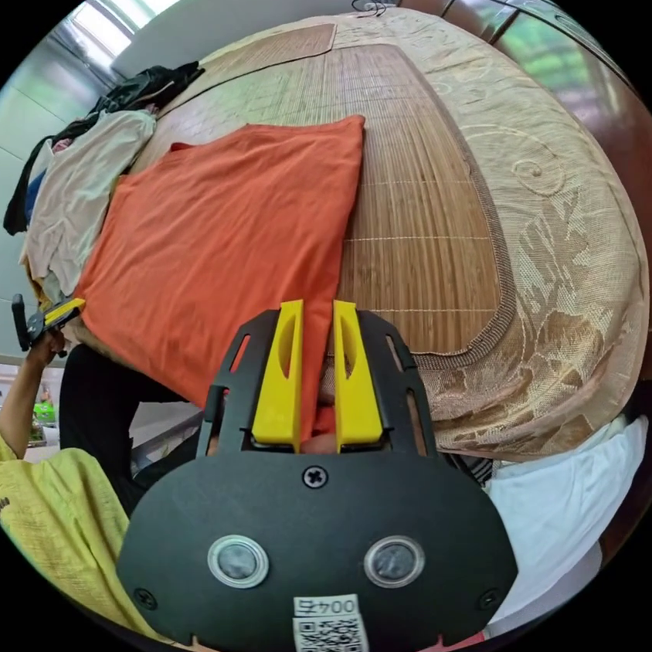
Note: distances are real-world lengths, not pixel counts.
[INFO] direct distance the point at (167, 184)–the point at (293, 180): 0.294 m
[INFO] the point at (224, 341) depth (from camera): 0.208 m
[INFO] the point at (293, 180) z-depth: 0.212 m
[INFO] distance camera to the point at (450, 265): 0.174 m
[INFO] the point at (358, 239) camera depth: 0.201 m
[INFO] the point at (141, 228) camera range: 0.282 m
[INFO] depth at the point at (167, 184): 0.287 m
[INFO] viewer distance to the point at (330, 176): 0.201 m
